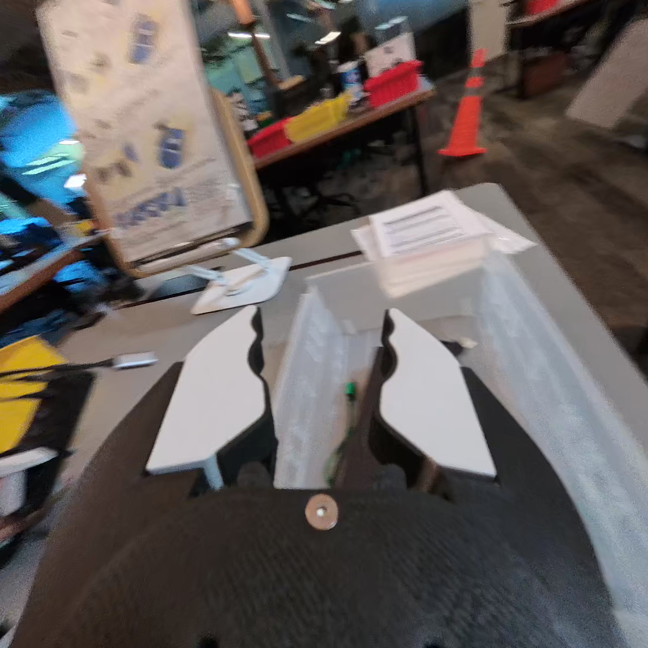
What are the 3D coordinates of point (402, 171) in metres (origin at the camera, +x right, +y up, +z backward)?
(0.834, 1.624, -2.891)

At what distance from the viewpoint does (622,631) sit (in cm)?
14.7

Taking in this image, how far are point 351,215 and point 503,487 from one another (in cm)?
265.1

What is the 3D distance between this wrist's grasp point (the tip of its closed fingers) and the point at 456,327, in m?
0.259

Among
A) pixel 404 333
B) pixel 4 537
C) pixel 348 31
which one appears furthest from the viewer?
pixel 348 31

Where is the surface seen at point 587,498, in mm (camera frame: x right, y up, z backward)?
(161, -106, -166)

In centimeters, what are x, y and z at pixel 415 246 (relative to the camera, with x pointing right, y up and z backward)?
(16.8, 14.2, -49.7)

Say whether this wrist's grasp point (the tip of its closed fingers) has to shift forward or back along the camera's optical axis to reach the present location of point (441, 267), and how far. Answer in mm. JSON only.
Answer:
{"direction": "forward", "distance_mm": 171}

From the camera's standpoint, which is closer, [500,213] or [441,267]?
[441,267]

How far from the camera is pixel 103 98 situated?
1.473ft

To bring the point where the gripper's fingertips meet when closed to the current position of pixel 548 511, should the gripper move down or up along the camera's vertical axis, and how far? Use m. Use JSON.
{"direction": "down", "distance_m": 0.045}

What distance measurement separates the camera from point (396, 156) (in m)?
3.303

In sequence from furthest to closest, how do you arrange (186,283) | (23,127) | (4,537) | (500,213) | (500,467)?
(23,127) > (186,283) > (500,213) > (4,537) > (500,467)

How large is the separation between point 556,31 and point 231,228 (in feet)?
15.326

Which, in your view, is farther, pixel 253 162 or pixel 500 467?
pixel 253 162

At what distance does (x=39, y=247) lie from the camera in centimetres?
374.6

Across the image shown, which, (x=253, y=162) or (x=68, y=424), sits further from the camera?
(x=253, y=162)

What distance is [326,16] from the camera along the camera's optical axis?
14.951 feet

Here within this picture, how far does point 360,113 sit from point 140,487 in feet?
6.271

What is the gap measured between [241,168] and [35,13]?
7002 millimetres

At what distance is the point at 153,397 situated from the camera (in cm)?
7.8

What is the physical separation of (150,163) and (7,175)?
2.670 meters

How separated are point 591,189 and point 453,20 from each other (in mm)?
5376

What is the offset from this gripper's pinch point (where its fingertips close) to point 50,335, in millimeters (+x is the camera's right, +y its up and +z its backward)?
(-929, -46, -779)

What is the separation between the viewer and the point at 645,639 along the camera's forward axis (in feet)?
0.441

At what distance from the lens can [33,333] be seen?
0.942 m

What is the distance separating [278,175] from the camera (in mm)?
2020
